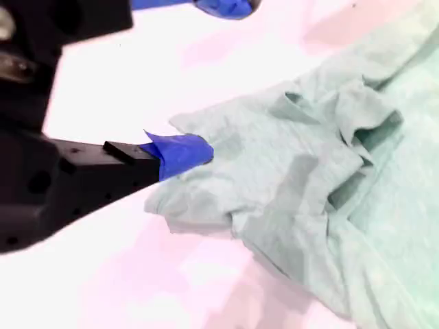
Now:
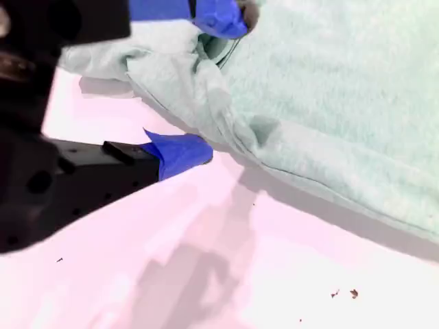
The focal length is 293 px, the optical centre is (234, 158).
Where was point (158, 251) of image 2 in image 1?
out of view
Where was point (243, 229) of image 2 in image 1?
out of view
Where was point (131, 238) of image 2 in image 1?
out of view
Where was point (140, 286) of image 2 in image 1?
out of view
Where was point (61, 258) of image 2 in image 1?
out of view
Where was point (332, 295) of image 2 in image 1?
out of view
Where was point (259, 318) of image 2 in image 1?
out of view
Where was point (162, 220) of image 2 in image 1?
out of view
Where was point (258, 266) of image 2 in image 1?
out of view
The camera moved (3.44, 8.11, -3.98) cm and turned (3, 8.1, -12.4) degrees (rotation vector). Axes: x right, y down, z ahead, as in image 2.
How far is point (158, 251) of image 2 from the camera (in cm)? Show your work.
Same point in image 1: out of view, so can't triangulate
Depth by eye ≈ 15.2 cm
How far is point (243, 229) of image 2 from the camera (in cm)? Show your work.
Same point in image 1: out of view, so can't triangulate
Depth by eye ≈ 14.0 cm
